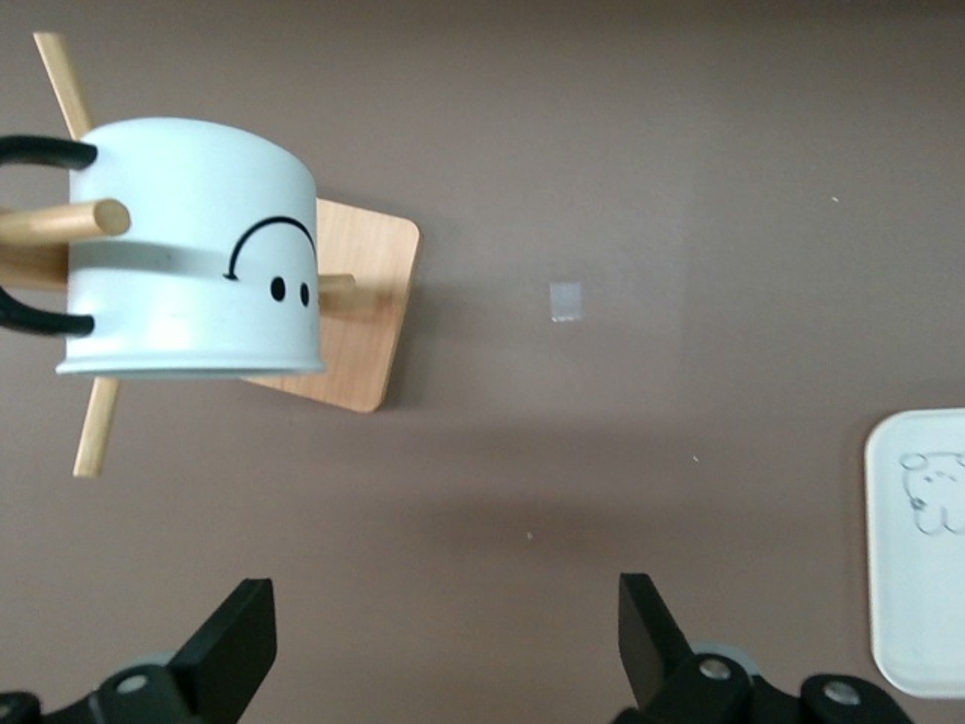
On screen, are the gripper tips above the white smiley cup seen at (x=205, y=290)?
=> no
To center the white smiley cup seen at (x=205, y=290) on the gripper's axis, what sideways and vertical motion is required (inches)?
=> left: 3.3 in and up: 3.4 in
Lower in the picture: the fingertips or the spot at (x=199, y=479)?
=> the fingertips
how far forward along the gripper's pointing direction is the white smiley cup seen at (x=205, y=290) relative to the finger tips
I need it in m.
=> about 0.038 m
